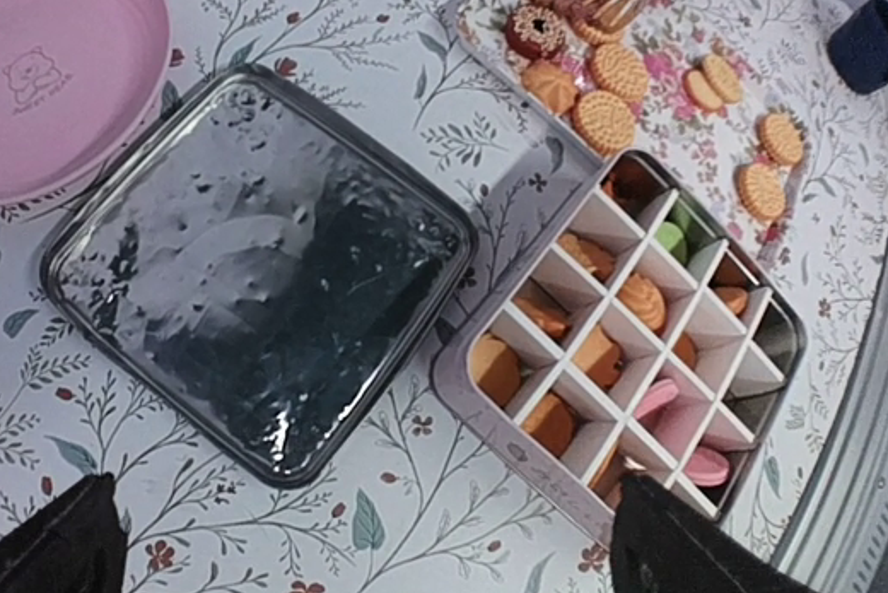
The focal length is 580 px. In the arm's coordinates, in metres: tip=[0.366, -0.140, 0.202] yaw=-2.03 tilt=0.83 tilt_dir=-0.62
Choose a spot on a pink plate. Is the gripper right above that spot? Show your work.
Pink plate: at (31, 67)
Spot straight below the gripper: (301, 464)
Gap right in the image ≈ -0.185 m
Gap up in the image ≈ 0.224 m
Image right, in the arm's axes = (cos(yaw), sin(yaw)) = (cos(-2.03), sin(-2.03)) = (-0.443, -0.896)
Image up, in the arm's axes = (-sin(yaw), cos(yaw)) = (0.896, -0.443)
Move = gap right · image right + gap up · image up = -0.185 · (-0.443, -0.896) + 0.224 · (0.896, -0.443) = (0.283, 0.067) m
Target = tip + move = (0.366, -0.140) + (0.283, 0.067) = (0.649, -0.073) m
Length of the move = √(0.283² + 0.067²) = 0.291 m
Lined up (within 0.02 m)? 0.291 ≥ 0.02, so no
